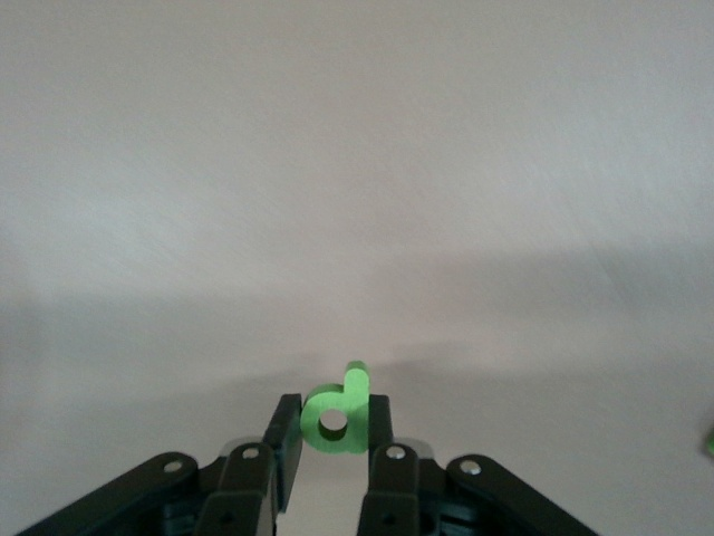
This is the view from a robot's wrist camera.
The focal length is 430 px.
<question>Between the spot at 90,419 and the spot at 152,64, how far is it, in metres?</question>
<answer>About 0.179 metres</answer>
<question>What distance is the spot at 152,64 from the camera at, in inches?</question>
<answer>About 8.1 inches</answer>
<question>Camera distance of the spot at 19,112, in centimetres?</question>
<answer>About 21.1 centimetres</answer>
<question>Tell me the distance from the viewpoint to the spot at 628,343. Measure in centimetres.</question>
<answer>About 20.5 centimetres</answer>
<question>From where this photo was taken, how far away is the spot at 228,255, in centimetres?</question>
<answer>About 21.0 centimetres</answer>
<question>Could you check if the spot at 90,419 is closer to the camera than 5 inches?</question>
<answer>No</answer>
